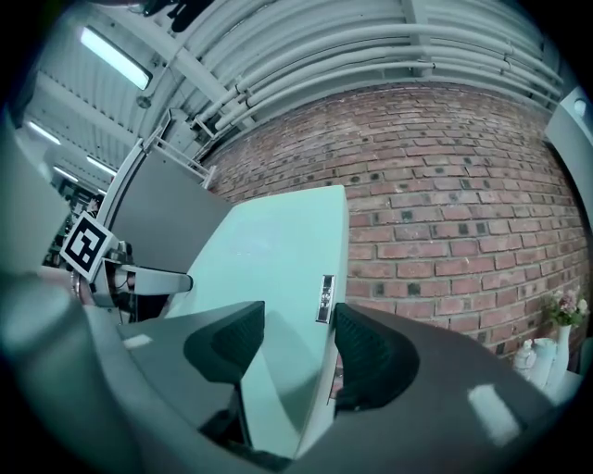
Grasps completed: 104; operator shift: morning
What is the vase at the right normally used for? It is normally used for holding flowers.
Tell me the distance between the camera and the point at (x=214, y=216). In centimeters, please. 60.4
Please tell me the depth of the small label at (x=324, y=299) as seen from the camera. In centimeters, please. 9.4
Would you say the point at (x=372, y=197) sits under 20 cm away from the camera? No
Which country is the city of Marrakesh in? Marrakesh is in Morocco.
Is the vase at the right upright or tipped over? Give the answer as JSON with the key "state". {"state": "upright"}
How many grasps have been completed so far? 104 grasps
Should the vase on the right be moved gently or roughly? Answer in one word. Gently
